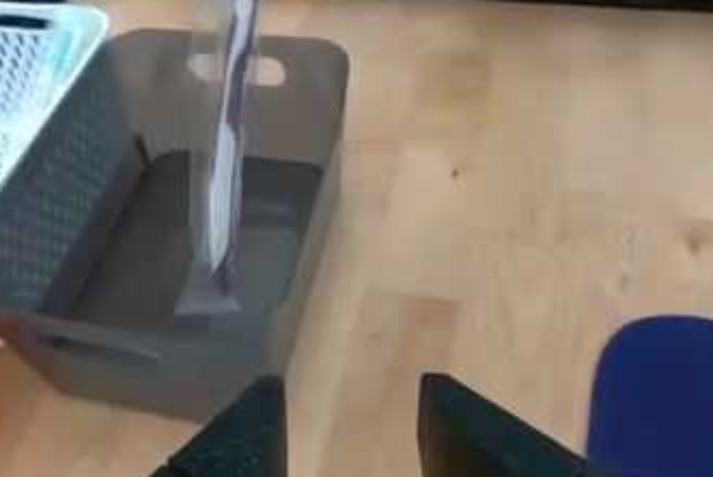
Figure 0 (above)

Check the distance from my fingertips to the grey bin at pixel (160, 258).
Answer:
28.8 cm.
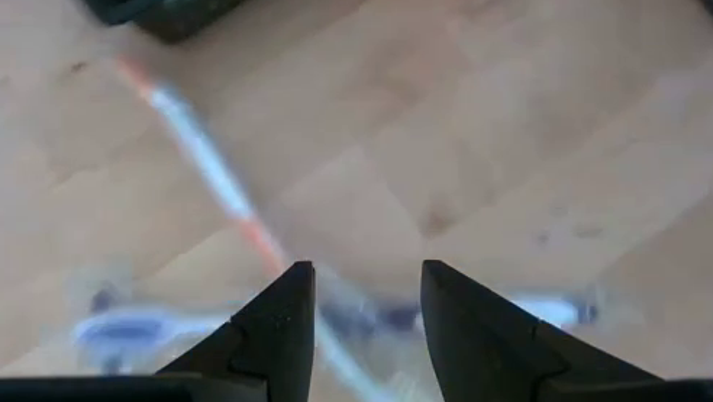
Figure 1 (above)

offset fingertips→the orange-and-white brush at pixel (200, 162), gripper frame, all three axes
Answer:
5.5 cm left, then 0.8 cm up, then 7.0 cm forward.
